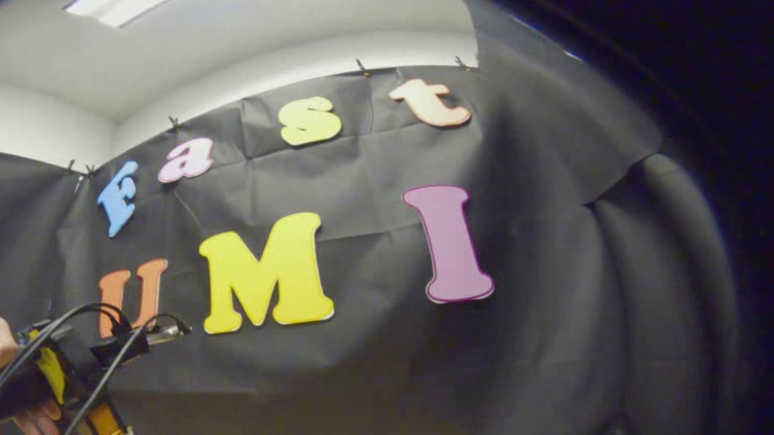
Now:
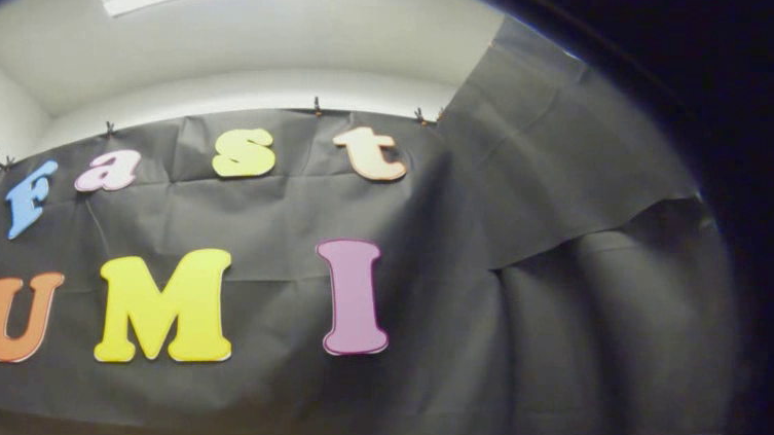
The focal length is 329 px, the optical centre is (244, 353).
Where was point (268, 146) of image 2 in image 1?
[330, 111]
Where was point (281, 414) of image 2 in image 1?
[392, 371]
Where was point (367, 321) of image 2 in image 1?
[468, 265]
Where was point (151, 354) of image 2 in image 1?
[257, 321]
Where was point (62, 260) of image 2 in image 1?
[162, 247]
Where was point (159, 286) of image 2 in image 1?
[256, 255]
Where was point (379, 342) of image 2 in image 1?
[485, 287]
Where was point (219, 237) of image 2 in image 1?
[305, 201]
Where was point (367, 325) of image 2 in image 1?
[469, 269]
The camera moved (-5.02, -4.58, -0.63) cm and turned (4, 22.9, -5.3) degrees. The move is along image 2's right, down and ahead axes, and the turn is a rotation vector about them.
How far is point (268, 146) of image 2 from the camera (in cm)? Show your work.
Same point in image 1: (330, 111)
Lens distortion: too large to triangulate
Depth by eye ≈ 85.3 cm
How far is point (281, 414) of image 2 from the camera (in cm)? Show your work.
Same point in image 1: (392, 371)
Lens distortion: too large to triangulate
Depth by eye ≈ 70.3 cm
